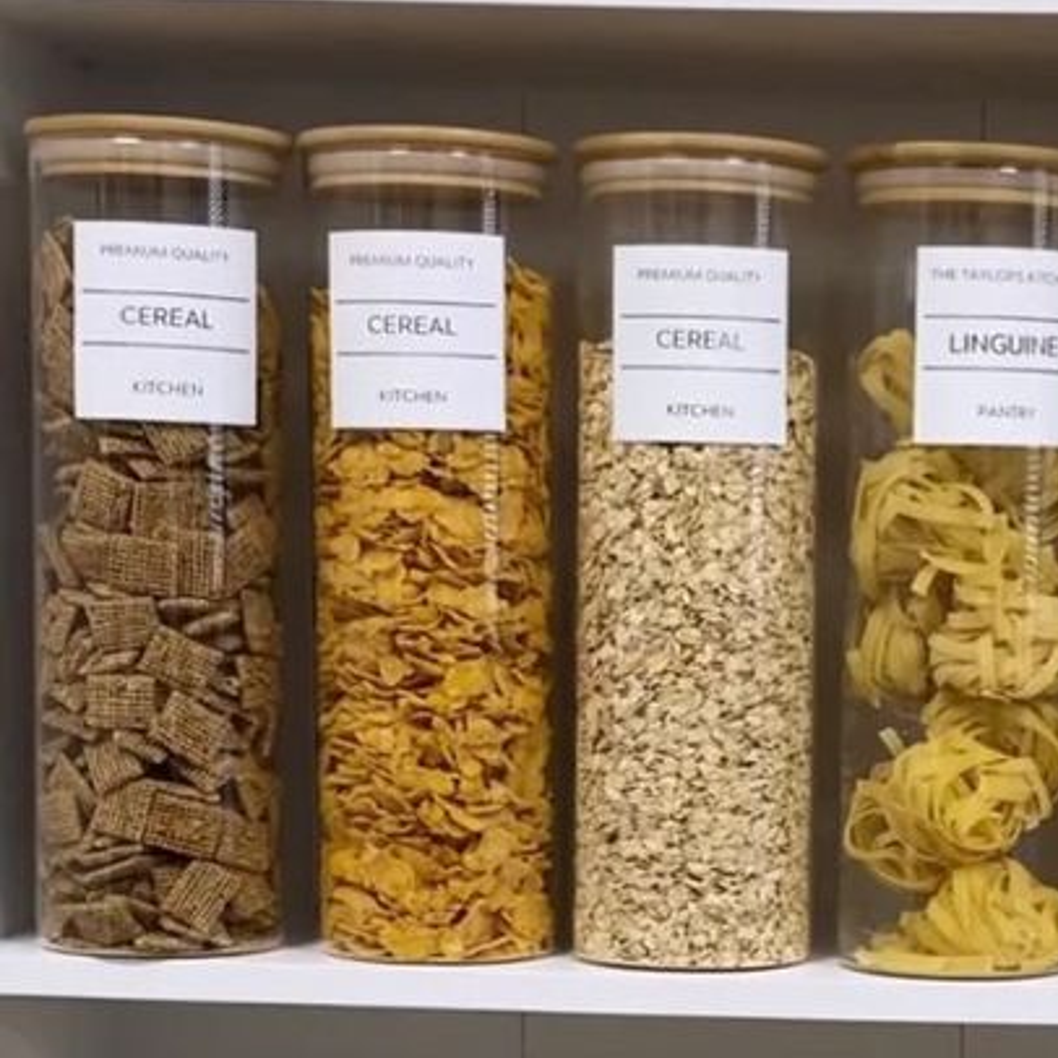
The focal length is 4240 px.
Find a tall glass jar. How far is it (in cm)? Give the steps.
Position in the image: (157, 530)
Edge pixels: (152, 115), (162, 952)
Apparent span = sqrt((162 - 152)^2 + (952 - 115)^2) = 837 px
Actual span ≈ 31.1 cm
Distance from the camera = focal length * actual span / apparent span = 4240 * 31.1 / 837 = 157.5 cm
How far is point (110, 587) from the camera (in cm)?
156.9
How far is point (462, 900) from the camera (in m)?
1.598
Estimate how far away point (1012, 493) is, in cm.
156.3
